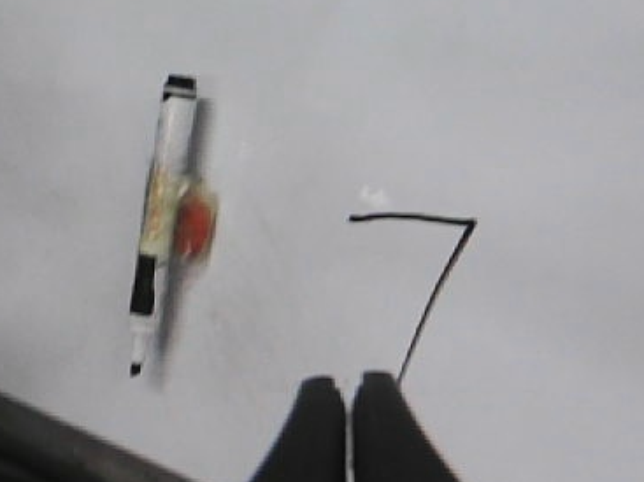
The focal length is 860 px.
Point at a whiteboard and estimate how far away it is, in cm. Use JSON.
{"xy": [599, 32], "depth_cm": 30.7}
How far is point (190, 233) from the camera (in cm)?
39.7
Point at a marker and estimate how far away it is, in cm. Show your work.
Position in the image: (167, 188)
Edge pixels: (136, 374), (186, 77)
Apparent size = √((186 − 136)² + (374 − 77)²) = 301 px
Real size ≈ 13.9 cm
Distance from the camera = focal length × real size / apparent size = 860 × 13.9 / 301 = 39.7 cm
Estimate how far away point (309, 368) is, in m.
0.373
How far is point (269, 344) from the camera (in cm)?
38.5
